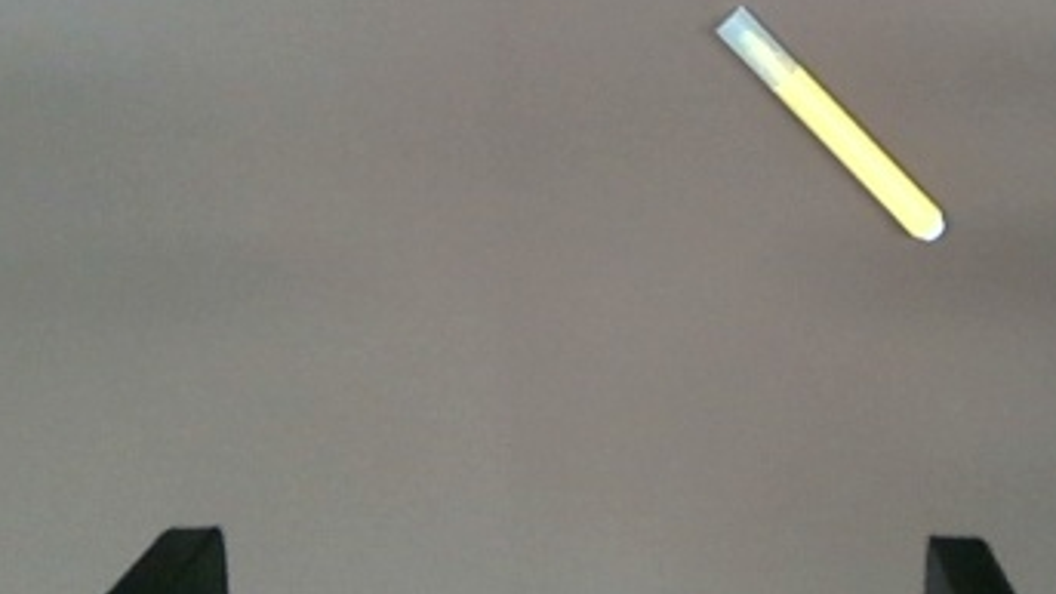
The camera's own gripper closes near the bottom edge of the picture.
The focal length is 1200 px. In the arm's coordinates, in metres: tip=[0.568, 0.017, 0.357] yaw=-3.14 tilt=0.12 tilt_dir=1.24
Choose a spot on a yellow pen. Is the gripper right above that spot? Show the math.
Yellow pen: pixel (743, 35)
Spot straight below the gripper: (666, 79)
Gap right in the image ≈ 0.032 m
Gap up in the image ≈ 0.020 m
Image right, in the arm's axes = (cos(yaw), sin(yaw)) = (cos(-3.14), sin(-3.14)) = (-1.000, -0.002)
Image up, in the arm's axes = (-sin(yaw), cos(yaw)) = (0.002, -1.000)
Move = gap right · image right + gap up · image up = 0.032 · (-1.000, -0.002) + 0.020 · (0.002, -1.000) = (-0.032, -0.020) m
Target = tip + move = (0.568, 0.017) + (-0.032, -0.020) = (0.536, -0.003) m
Length of the move = √((-0.032)² + (-0.020)²) = 0.038 m
Lined up (within 0.02 m)? 0.038 ≥ 0.02, so no
